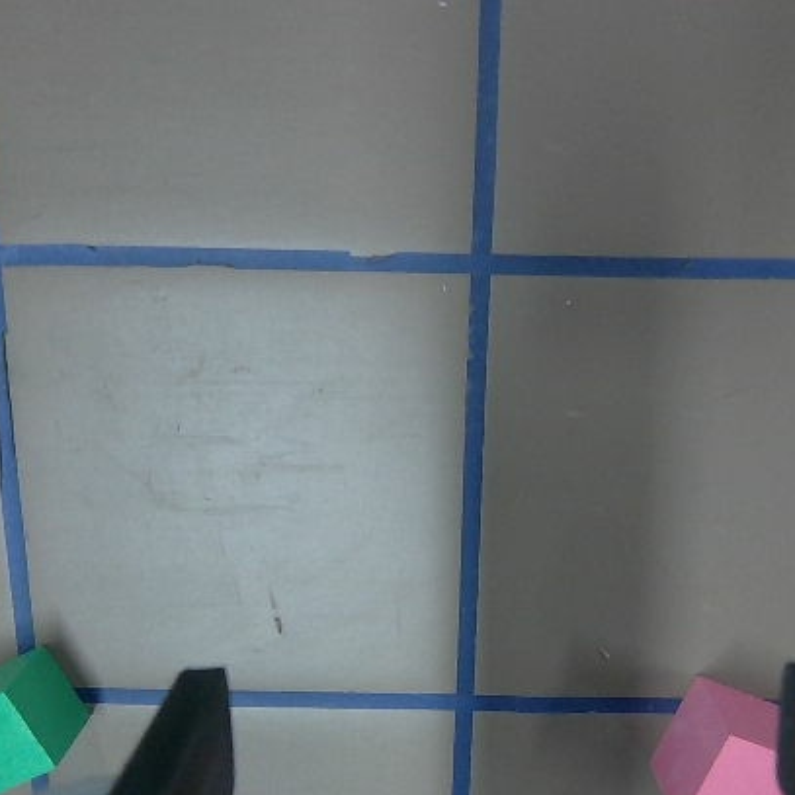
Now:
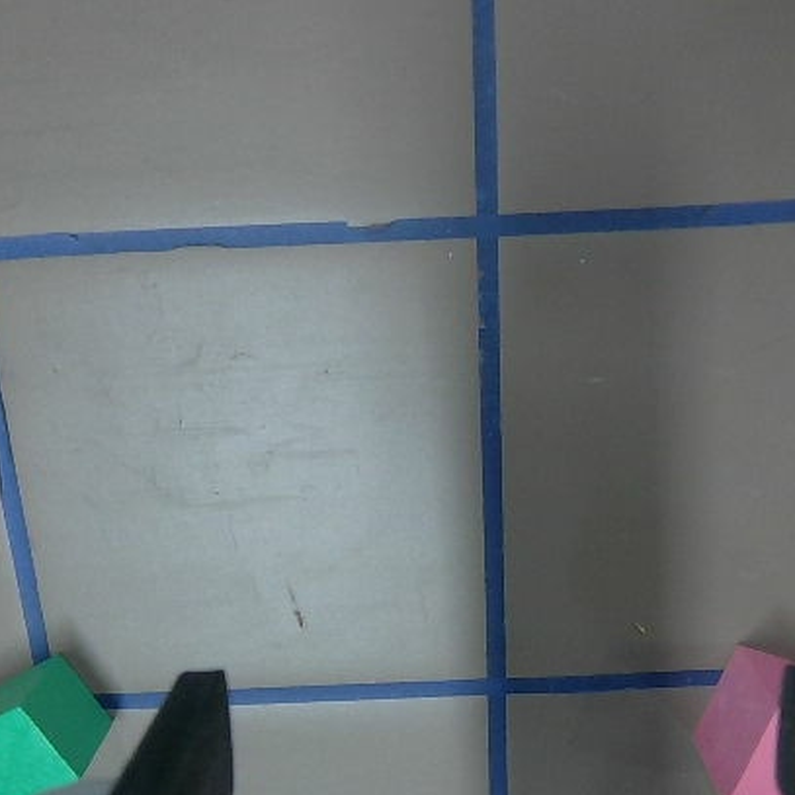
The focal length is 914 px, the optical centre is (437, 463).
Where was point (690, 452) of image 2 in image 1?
[660, 488]
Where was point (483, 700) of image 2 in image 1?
[451, 715]
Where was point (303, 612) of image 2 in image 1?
[283, 619]
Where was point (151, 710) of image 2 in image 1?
[136, 706]
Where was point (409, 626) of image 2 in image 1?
[384, 638]
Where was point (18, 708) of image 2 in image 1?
[1, 695]
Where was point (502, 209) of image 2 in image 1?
[496, 249]
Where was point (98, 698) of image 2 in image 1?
[78, 691]
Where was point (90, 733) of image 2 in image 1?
[69, 724]
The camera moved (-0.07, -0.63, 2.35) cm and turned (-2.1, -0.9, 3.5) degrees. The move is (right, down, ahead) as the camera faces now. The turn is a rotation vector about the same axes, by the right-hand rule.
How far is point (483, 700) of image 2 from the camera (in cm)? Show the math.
Match in image 1: (451, 715)
Lens distortion: small
Without the rotation = (451, 715) rotated by (2.1, 0.9, -3.5) degrees = (479, 678)
Shift in y = 678 - 700 = -22 px
Pixels from centre = 678 - 463 = 215 px
Depth = (focal length * move down - pixels from centre * move ahead) / shift = (914 * (-0.63) - 215 * 2.35) / (-22) = (-575.82 - 505.25) / (-22) = -1081.07 / (-22) = 49.1 cm
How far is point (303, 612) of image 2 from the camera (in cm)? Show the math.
Match in image 1: (283, 619)
Lens distortion: small
Without the rotation = (283, 619) rotated by (2.1, 0.9, -3.5) degrees = (307, 593)
Shift in y = 593 - 612 = -19 px
Pixels from centre = 593 - 463 = 130 px
Depth = (focal length * move down - pixels from centre * move ahead) / shift = (914 * (-0.63) - 130 * 2.35) / (-19) = (-575.82 - 305.5) / (-19) = -881.32 / (-19) = 46.4 cm
